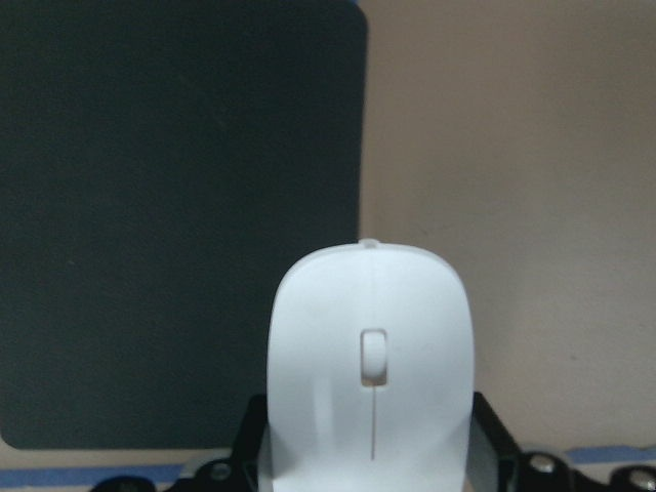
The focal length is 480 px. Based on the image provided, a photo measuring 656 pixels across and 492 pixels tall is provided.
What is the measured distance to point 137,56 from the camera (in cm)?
20.4

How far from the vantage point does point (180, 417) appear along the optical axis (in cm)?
22.8

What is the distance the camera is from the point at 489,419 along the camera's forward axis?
0.13 metres

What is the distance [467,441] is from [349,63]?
16.1cm

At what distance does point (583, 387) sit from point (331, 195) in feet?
0.55

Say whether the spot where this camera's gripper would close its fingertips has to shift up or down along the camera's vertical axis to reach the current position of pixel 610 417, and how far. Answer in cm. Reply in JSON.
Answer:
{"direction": "down", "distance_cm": 3.5}

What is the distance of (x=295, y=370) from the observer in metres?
0.14

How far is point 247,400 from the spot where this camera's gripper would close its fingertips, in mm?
88

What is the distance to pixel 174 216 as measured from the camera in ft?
0.70

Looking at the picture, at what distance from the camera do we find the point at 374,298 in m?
0.13

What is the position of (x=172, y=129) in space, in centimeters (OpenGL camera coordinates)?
(-6.9, 5.1, -20.9)

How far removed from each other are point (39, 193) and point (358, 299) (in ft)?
0.52

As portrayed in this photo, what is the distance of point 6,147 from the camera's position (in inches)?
8.01

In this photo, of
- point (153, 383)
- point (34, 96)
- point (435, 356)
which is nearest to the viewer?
point (435, 356)

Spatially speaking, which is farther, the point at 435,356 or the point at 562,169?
the point at 562,169

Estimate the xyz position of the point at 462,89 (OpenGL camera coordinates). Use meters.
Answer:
(0.062, 0.073, -0.222)

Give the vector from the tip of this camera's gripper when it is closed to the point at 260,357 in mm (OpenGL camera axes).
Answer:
(-45, 5, -66)

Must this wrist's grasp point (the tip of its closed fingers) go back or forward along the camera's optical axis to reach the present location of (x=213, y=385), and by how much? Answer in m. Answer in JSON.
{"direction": "forward", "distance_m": 0.067}

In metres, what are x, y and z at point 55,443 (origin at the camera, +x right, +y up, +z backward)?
(-0.130, -0.093, -0.224)

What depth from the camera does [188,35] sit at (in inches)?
8.08

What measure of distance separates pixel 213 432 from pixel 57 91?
0.556 ft

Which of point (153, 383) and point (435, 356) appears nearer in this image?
point (435, 356)

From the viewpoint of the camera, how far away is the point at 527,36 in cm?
22.1

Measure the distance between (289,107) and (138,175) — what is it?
7.3 centimetres

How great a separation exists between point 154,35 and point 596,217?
0.22 metres

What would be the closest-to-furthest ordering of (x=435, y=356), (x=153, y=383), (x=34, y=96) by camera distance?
(x=435, y=356) → (x=34, y=96) → (x=153, y=383)
